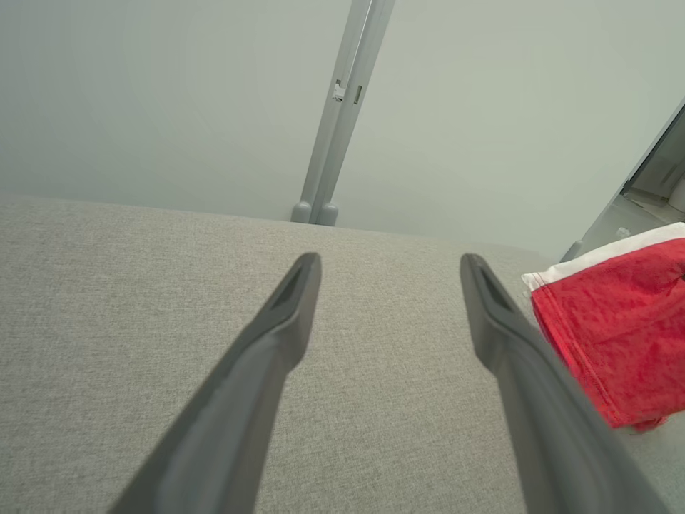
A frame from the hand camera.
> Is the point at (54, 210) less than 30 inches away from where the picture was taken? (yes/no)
yes
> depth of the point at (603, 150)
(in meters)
0.958
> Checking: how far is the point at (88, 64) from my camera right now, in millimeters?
530
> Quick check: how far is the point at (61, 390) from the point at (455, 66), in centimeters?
77.7
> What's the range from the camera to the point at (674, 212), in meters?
3.430
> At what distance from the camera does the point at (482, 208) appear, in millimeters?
952
